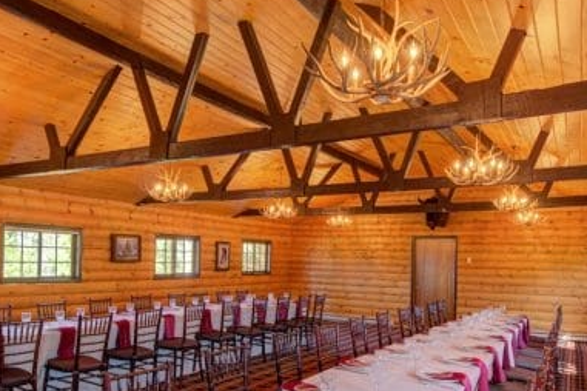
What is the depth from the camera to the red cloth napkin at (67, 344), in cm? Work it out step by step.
Edge pixels: (68, 326), (64, 358)
True span parallel to the image plane ≈ 32.1 cm
Span in the image = √((68 − 64)² + (358 − 326)²) = 32 px
Focal length ≈ 520 px
Depth = focal length × true span ÷ span in the image = 520 × 32.1 ÷ 32 = 521.6 cm
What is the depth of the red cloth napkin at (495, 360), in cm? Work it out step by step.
Edge pixels: (490, 345), (502, 382)
True span parallel to the image plane ≈ 36.3 cm
Span in the image = √((502 − 490)² + (382 − 345)²) = 39 px
Depth = focal length × true span ÷ span in the image = 520 × 36.3 ÷ 39 = 484.0 cm
